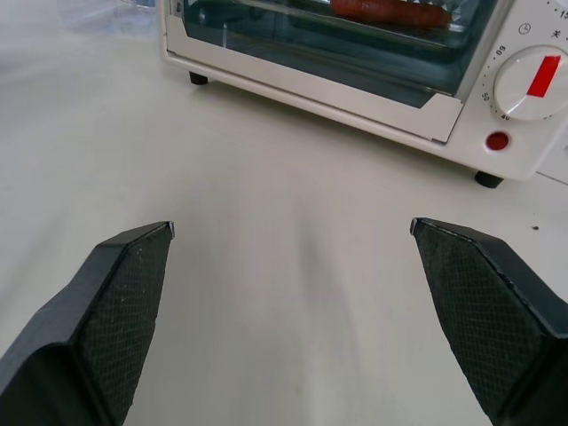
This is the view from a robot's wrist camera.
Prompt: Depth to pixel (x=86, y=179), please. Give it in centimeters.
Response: ~21.6 cm

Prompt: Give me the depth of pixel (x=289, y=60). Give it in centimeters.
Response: ~27.4 cm

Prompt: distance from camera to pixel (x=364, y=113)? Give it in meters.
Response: ~0.258 m

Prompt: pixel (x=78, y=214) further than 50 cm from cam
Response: no

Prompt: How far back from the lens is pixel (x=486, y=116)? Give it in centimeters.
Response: ~21.9 cm

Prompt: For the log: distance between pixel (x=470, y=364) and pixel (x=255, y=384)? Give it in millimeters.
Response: ~80 mm

